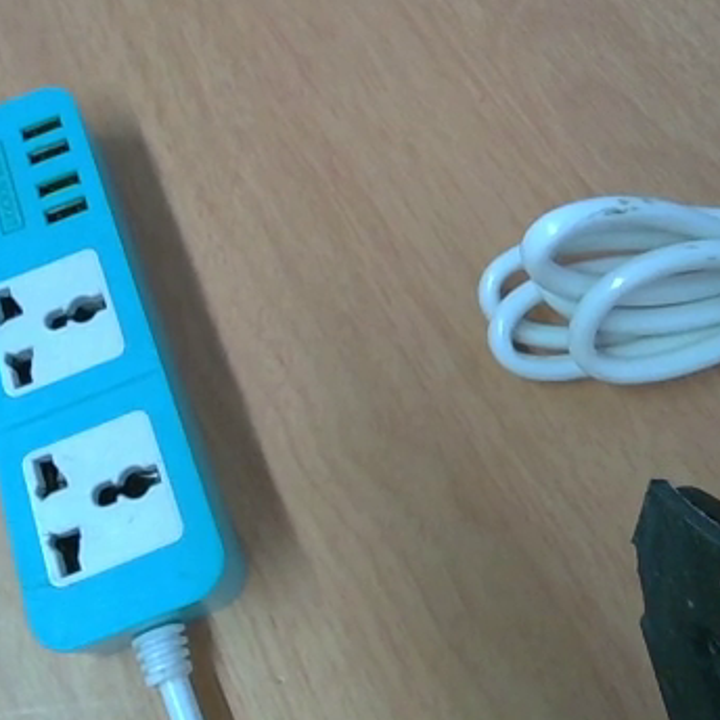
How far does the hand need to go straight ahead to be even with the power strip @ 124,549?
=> 7.1 cm.
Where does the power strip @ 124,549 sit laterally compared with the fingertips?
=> About 3.1 cm to the left, I think.
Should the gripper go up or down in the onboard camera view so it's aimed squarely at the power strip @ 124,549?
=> Move down in the image.
